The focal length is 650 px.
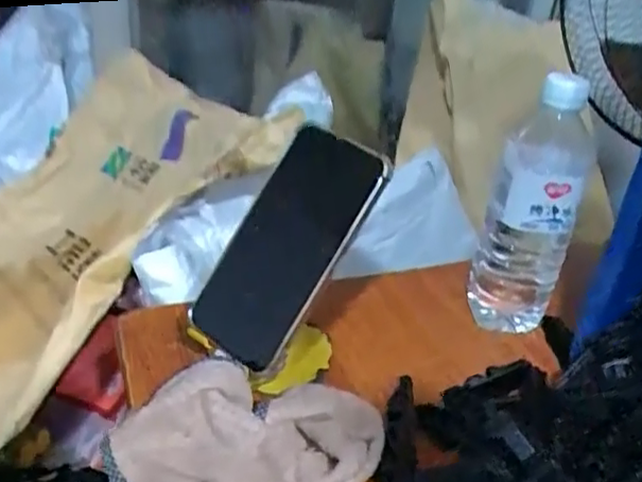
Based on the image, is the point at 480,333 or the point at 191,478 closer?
the point at 191,478

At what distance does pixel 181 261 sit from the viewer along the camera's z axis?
0.61 metres

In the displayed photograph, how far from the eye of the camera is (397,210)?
87.0 centimetres

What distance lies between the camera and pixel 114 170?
1.04 metres

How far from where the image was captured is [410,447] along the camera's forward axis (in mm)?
409

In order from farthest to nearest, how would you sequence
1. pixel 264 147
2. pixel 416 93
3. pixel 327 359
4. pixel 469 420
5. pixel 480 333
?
pixel 416 93, pixel 264 147, pixel 480 333, pixel 327 359, pixel 469 420

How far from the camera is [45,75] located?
1.11 metres

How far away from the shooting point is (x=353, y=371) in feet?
1.66

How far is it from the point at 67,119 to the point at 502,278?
86.1cm

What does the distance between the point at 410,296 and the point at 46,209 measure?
2.296 ft

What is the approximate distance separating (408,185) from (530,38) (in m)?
0.48

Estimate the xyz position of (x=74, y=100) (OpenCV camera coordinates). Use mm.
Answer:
(-413, -236, 1087)

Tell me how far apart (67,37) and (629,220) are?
1012 mm

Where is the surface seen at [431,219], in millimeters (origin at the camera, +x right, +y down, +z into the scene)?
(156, -31, 913)

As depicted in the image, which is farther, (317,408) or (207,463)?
(317,408)

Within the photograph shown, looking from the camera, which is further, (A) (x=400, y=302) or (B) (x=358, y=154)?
(A) (x=400, y=302)

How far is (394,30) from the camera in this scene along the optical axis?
1697 mm

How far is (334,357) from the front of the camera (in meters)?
0.50

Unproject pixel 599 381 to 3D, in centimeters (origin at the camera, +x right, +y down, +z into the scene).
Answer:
(18.3, 9.3, 42.7)

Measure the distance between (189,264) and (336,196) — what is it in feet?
0.74

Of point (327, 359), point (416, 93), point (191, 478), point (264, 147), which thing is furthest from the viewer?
point (416, 93)

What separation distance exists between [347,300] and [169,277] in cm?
16.8

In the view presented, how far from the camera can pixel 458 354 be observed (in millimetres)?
545
